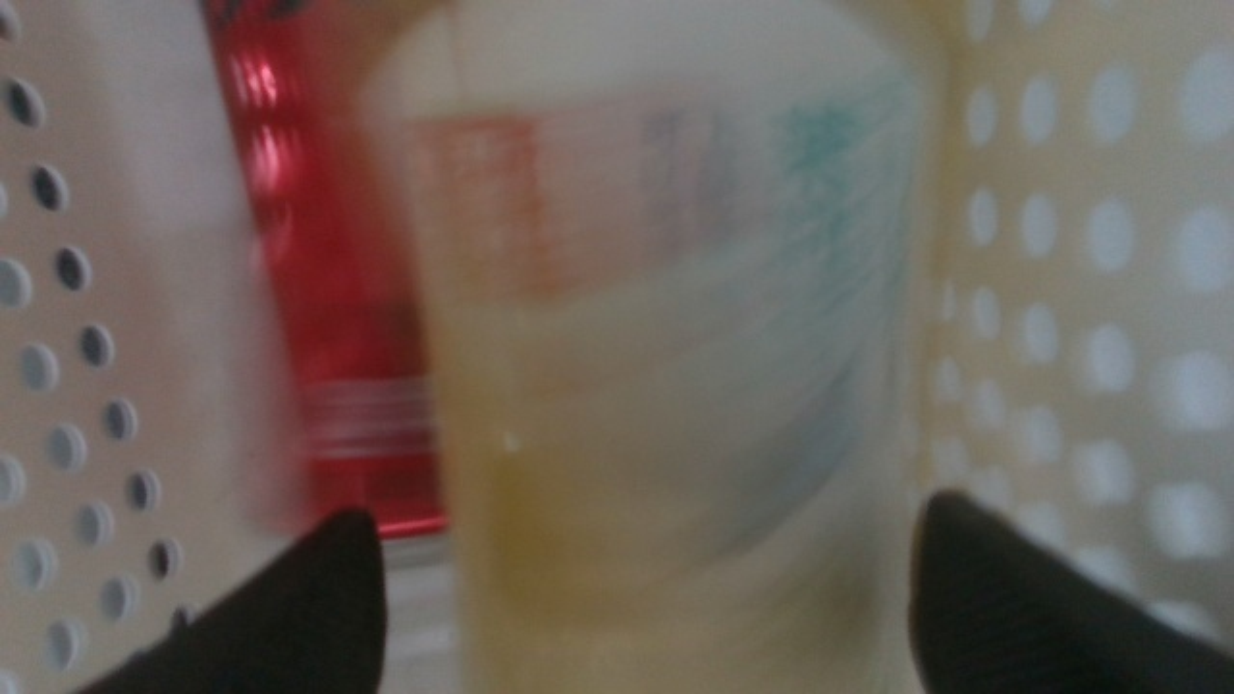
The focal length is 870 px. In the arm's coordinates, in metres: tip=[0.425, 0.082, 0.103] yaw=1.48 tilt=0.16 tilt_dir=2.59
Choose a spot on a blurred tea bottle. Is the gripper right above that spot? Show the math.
Blurred tea bottle: pixel (666, 367)
Where the gripper would land: (608, 406)
Error right in the image ≈ 0.013 m
Error up in the image ≈ 0.009 m
Image right, in the arm's axes = (cos(yaw), sin(yaw)) = (cos(1.48), sin(1.48)) = (0.091, 0.996)
Image up, in the arm's axes = (-sin(yaw), cos(yaw)) = (-0.996, 0.091)
Move = error right · image right + error up · image up = 0.013 · (0.091, 0.996) + 0.009 · (-0.996, 0.091) = (-0.008, 0.014) m
Goal = tip + move = (0.425, 0.082) + (-0.008, 0.014) = (0.417, 0.096) m
Distance to move = √((-0.008)² + 0.014²) = 0.016 m
Lined up (within 0.02 m)? 0.016 < 0.02, so yes
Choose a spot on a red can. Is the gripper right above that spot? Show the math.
Red can: pixel (319, 288)
Where the gripper would land: (608, 406)
Error right in the image ≈ -0.063 m
Error up in the image ≈ 0.029 m
Image right, in the arm's axes = (cos(yaw), sin(yaw)) = (cos(1.48), sin(1.48)) = (0.091, 0.996)
Image up, in the arm's axes = (-sin(yaw), cos(yaw)) = (-0.996, 0.091)
Move = error right · image right + error up · image up = -0.063 · (0.091, 0.996) + 0.029 · (-0.996, 0.091) = (-0.035, -0.060) m
Goal = tip + move = (0.425, 0.082) + (-0.035, -0.060) = (0.390, 0.022) m
Distance to move = √((-0.035)² + (-0.060)²) = 0.069 m
Lined up (within 0.02 m)? 0.069 ≥ 0.02, so no
